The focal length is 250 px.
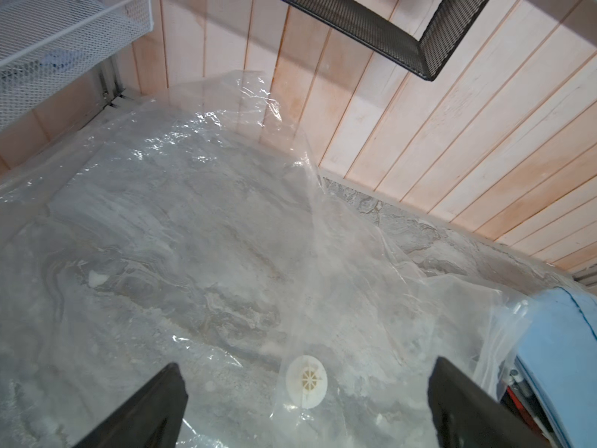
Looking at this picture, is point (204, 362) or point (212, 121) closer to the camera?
point (204, 362)

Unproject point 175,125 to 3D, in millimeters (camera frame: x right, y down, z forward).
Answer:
(-222, -166, 465)

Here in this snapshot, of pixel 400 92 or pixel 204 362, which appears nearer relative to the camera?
pixel 204 362

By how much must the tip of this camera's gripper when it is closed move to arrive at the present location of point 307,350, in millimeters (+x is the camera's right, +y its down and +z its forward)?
(9, 105, 236)

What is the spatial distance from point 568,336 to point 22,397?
620 millimetres

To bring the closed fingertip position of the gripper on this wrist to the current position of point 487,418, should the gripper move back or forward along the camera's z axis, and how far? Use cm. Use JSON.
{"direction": "back", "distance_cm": 3.1}

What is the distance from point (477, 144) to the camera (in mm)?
454

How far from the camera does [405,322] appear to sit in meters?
0.40

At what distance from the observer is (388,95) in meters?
0.43

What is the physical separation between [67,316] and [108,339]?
0.05 m

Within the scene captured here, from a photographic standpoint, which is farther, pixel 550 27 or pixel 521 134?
pixel 521 134

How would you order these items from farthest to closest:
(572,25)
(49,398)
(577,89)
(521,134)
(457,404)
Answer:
(521,134), (577,89), (572,25), (49,398), (457,404)

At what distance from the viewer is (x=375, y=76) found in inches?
16.10

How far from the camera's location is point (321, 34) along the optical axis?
383mm

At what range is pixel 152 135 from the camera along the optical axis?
437 millimetres

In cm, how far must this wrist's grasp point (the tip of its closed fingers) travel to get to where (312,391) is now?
25.3

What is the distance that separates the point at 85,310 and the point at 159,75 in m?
0.40

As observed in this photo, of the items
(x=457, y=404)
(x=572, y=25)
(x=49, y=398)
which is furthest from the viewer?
(x=572, y=25)

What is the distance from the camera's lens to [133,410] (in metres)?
0.07

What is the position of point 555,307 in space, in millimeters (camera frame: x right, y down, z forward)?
(365, 111, 340)

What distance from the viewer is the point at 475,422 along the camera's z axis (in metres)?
0.07

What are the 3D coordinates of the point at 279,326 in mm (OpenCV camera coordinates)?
(-25, 129, 336)

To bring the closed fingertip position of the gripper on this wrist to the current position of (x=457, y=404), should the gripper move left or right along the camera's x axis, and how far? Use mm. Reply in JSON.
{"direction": "right", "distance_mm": 46}

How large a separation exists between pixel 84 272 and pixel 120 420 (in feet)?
1.02

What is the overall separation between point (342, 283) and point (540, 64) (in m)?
0.41

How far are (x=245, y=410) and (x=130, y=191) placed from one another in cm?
31.7

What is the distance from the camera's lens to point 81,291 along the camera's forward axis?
0.962ft
